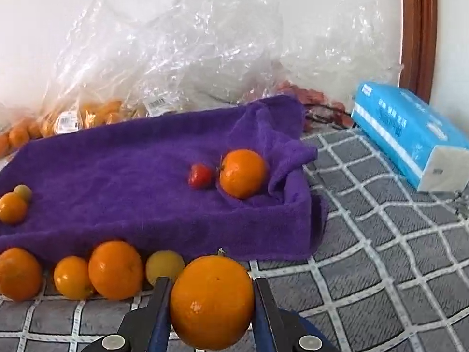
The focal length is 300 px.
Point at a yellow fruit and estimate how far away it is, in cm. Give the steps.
Pixel: (164, 262)
Endpoints: (145, 270), (184, 262)
Apparent size = sqrt((184 - 145)^2 + (270 - 262)^2) = 40 px
Real size ≈ 2.7 cm
Distance from the camera = focal length * real size / apparent size = 300 * 2.7 / 40 = 20.2 cm
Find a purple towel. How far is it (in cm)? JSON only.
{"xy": [116, 181], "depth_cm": 30.6}
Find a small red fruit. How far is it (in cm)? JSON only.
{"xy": [202, 175], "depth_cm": 26.9}
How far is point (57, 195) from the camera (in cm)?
29.9
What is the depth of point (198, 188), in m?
0.274
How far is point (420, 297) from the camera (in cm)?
15.8
